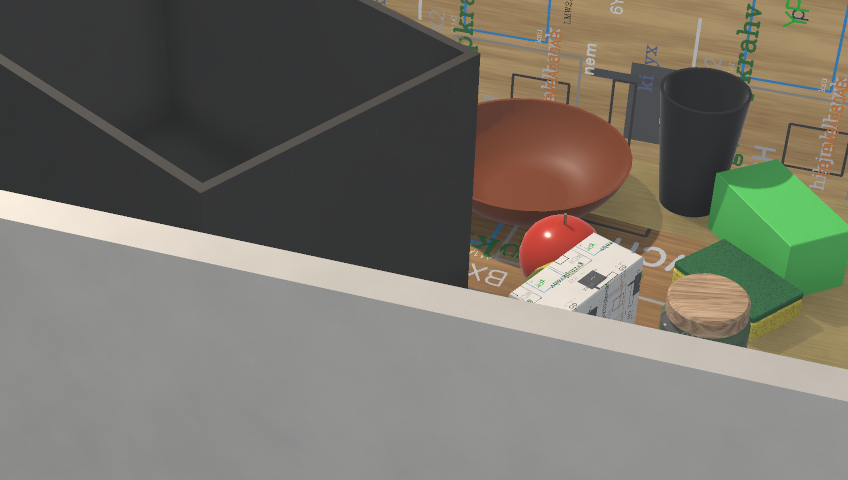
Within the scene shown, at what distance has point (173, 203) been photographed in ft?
3.328

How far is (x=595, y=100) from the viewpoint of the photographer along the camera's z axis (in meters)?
1.797

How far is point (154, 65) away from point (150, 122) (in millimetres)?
57

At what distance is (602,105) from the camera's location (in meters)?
1.798

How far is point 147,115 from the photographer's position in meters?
1.444

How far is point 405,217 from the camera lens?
3.802 feet

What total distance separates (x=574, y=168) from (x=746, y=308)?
387 millimetres

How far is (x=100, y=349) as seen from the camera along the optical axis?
74.1 centimetres

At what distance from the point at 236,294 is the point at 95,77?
73.3 centimetres

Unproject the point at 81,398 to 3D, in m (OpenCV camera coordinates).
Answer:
(-0.167, 0.077, 0.765)

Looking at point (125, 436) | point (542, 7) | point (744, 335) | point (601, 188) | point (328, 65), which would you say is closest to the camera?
point (125, 436)

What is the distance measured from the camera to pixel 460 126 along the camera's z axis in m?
1.159

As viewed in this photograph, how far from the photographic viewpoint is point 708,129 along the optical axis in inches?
50.99

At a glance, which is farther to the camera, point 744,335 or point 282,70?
point 282,70

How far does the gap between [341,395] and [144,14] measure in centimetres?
75.9

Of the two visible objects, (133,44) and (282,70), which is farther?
(133,44)

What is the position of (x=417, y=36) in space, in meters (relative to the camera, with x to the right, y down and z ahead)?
(-0.005, -0.152, 1.167)
